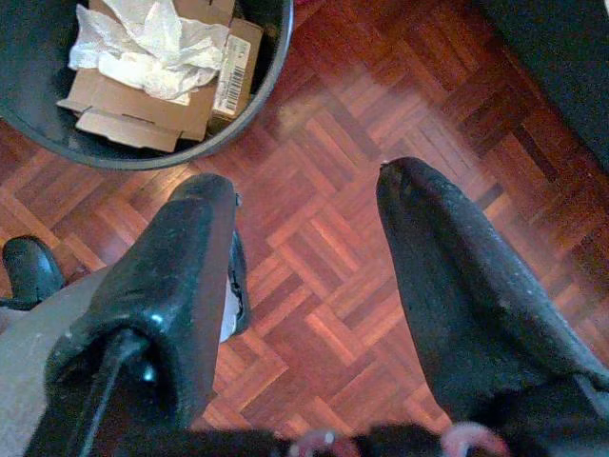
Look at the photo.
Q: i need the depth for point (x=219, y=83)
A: around 18.2 inches
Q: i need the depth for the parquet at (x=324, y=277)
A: around 26.4 inches
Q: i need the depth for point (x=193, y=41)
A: around 18.0 inches
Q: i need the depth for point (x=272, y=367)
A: around 26.8 inches
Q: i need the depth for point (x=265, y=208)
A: around 25.8 inches
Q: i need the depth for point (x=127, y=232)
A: around 24.7 inches
